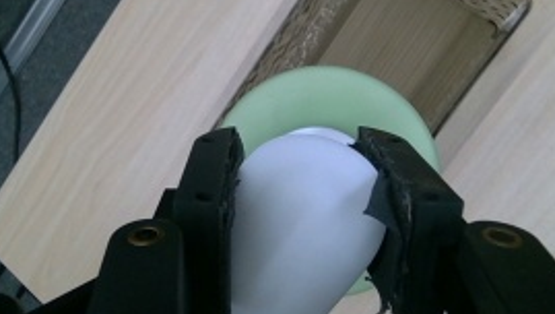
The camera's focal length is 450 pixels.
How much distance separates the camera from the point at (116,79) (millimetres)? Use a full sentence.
Along the camera's viewing axis, the point at (116,79) is 481 mm out.
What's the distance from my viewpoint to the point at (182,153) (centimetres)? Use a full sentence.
In this image, the depth of the point at (182,153) is roughly 46.8 cm.
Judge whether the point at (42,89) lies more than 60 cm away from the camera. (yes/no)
Yes.
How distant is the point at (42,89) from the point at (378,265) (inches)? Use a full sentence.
From the point at (378,265) to the point at (42,89) it is 50.7 in.
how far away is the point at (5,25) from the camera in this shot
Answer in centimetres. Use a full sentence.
The point at (5,25) lies at roughly 119.8 cm from the camera.
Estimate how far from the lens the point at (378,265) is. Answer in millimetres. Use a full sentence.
In camera coordinates, the point at (378,265) has a depth of 98 mm.
